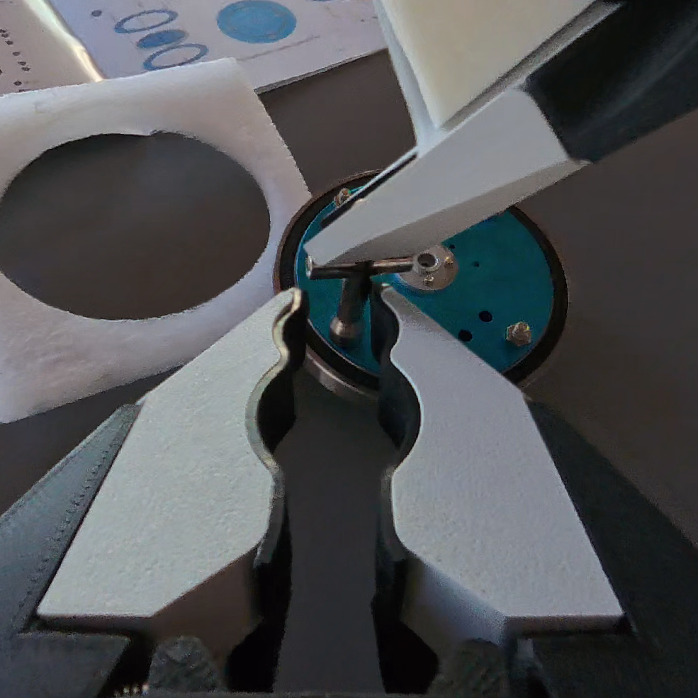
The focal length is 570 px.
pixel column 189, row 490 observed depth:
8.0 cm
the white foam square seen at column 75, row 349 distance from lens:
16.9 cm
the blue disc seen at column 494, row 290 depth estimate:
17.7 cm
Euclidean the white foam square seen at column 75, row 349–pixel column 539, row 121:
14.3 cm
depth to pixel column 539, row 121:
8.1 cm
